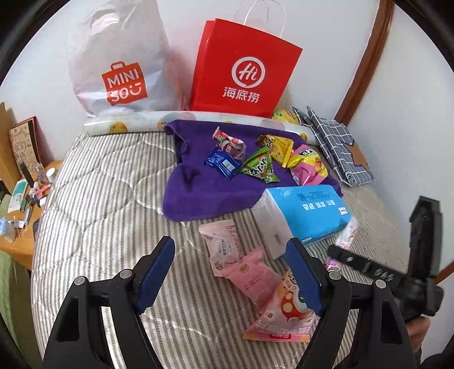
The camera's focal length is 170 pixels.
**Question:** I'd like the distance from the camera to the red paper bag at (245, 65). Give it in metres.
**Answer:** 0.329 metres.

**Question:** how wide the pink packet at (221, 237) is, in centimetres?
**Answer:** 4.0 centimetres.

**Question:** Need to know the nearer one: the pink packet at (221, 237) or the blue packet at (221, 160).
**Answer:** The pink packet.

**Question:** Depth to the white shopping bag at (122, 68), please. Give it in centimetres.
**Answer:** 22.1 centimetres.

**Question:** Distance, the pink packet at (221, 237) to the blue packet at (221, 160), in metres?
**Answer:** 0.144 metres.

